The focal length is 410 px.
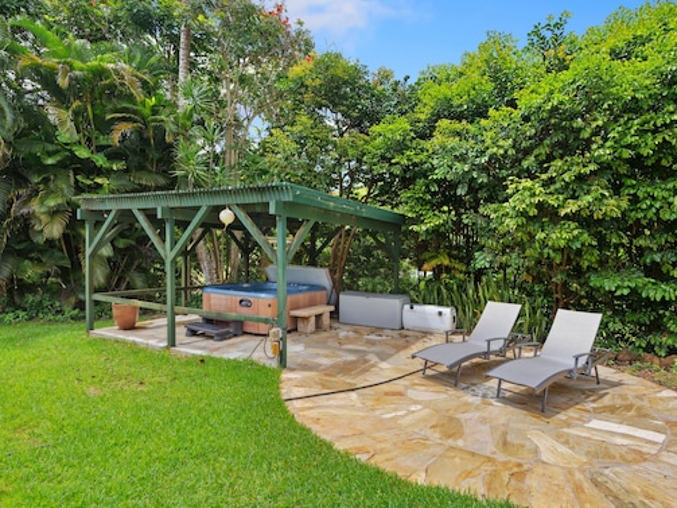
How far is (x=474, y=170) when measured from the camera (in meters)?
8.40

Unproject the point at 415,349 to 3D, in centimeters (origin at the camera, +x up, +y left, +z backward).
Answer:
(-170, -138, -721)

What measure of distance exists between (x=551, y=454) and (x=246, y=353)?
16.0 ft

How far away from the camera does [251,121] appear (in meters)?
14.2

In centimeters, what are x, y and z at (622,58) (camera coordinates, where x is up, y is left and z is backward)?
(372, -542, -759)

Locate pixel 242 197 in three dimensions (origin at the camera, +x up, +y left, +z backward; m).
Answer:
(0.89, 1.50, -6.54)

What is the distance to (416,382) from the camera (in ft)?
18.2

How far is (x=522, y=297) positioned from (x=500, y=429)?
479 cm

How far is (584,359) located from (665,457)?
1.94m

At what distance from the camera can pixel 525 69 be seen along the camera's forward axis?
950 centimetres

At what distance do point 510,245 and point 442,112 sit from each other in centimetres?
435

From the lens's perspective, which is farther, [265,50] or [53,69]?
[265,50]

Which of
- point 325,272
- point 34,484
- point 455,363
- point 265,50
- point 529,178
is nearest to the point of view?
point 34,484

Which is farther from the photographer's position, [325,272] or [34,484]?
[325,272]

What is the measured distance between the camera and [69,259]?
10.9 metres

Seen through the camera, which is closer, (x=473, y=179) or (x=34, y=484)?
(x=34, y=484)

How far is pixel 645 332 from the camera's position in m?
6.85

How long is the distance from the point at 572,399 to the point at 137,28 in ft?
54.4

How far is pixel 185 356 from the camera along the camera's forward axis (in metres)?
6.82

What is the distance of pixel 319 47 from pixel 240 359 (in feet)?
35.7

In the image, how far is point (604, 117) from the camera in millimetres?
6625

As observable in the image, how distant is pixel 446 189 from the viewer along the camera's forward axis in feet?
32.5

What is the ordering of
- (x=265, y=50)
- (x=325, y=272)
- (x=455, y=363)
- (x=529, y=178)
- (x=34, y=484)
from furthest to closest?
(x=265, y=50) → (x=325, y=272) → (x=529, y=178) → (x=455, y=363) → (x=34, y=484)
